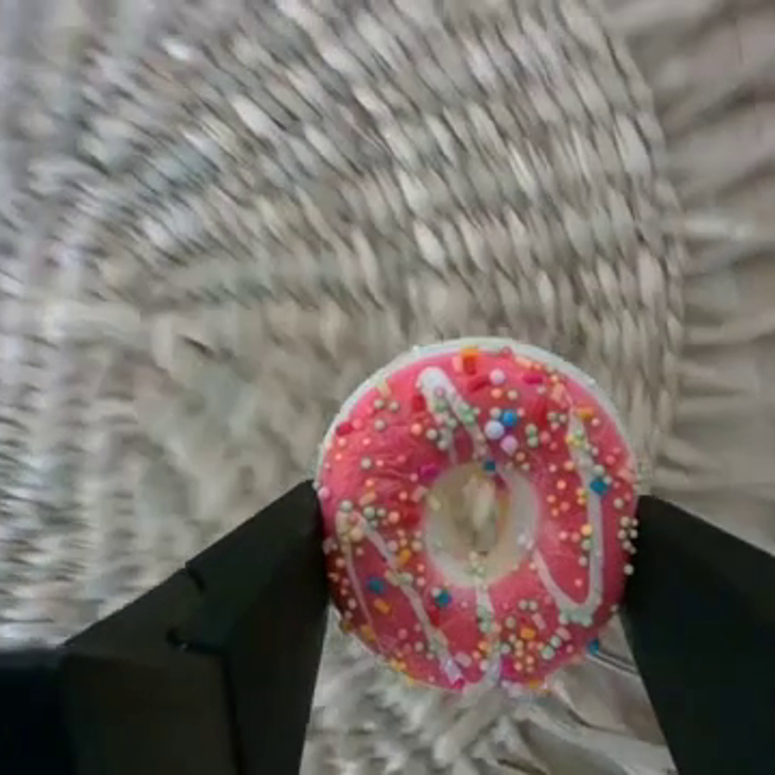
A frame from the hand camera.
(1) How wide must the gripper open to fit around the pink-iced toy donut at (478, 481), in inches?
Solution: 1.6 inches
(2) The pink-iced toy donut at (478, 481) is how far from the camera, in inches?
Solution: 3.7 inches
